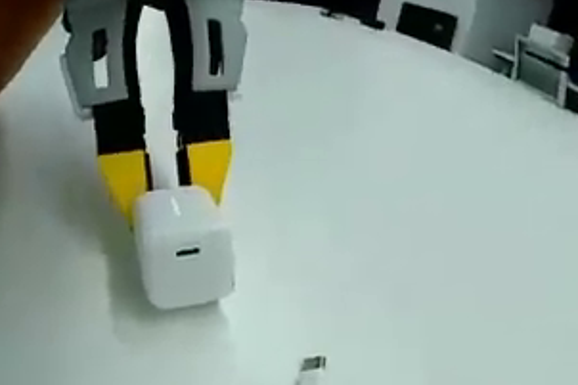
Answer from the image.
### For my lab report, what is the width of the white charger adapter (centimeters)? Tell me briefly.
Something like 3.3cm.

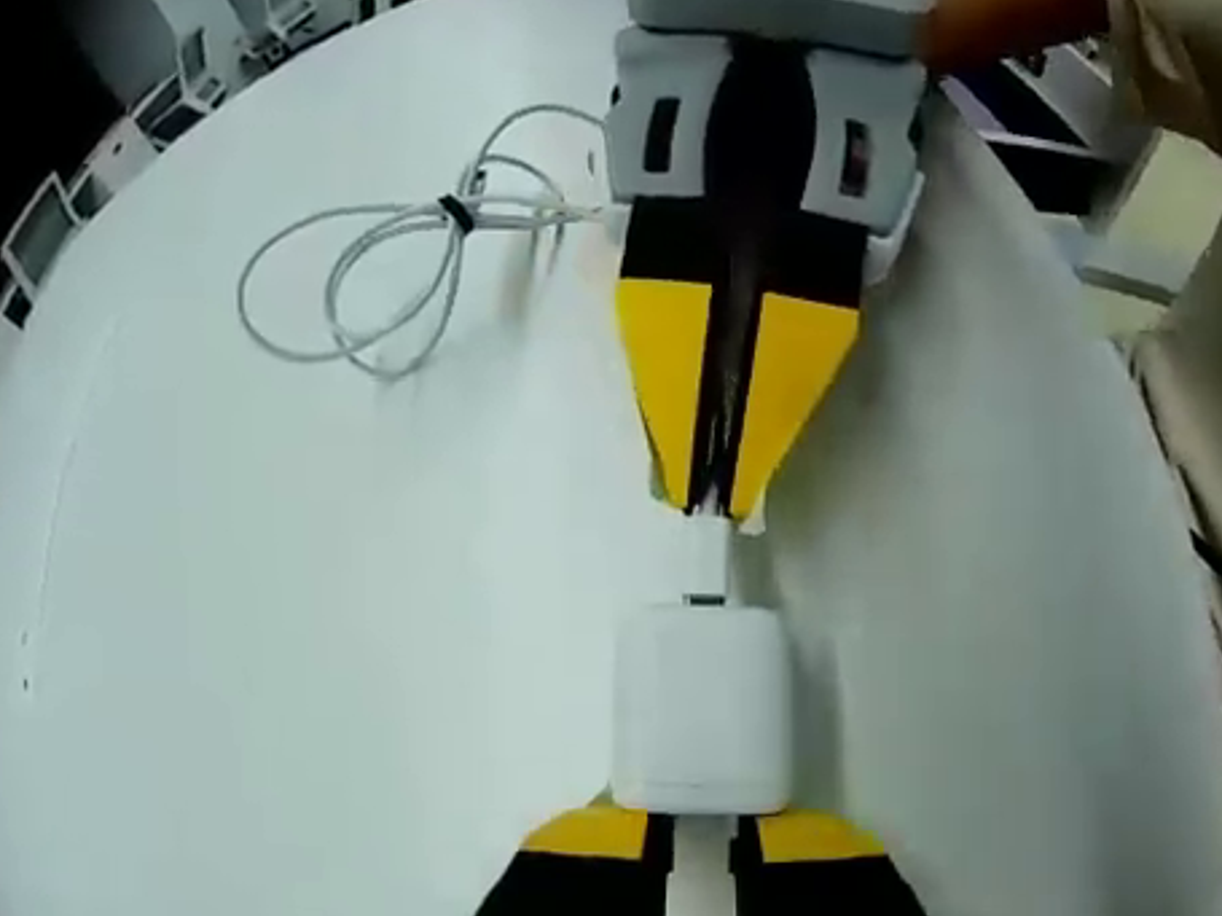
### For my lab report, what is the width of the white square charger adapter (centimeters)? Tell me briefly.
Something like 3.3cm.

